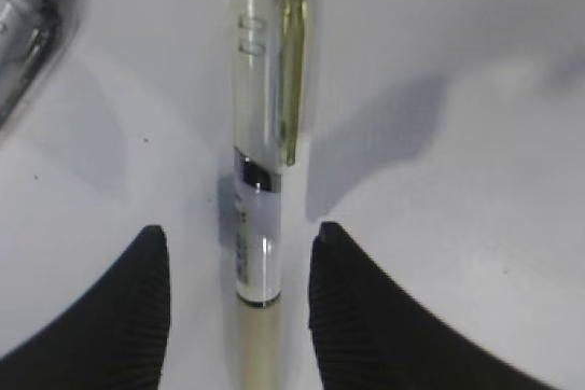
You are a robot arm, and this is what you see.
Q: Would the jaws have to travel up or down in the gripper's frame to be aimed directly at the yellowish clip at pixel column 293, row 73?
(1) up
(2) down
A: 1
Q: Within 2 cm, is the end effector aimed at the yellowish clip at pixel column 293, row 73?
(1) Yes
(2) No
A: 2
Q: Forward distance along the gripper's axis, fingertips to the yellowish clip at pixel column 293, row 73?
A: 1.2 cm
